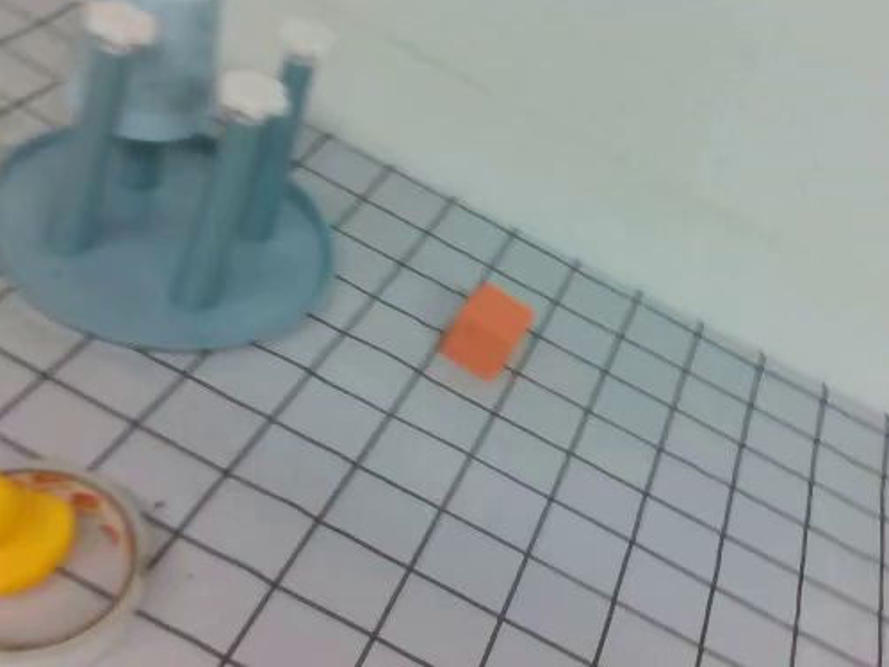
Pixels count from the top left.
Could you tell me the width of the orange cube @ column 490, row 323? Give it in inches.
1.5 inches
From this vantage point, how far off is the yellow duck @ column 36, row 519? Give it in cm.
42.2 centimetres
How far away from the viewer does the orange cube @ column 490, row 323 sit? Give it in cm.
61.8 centimetres
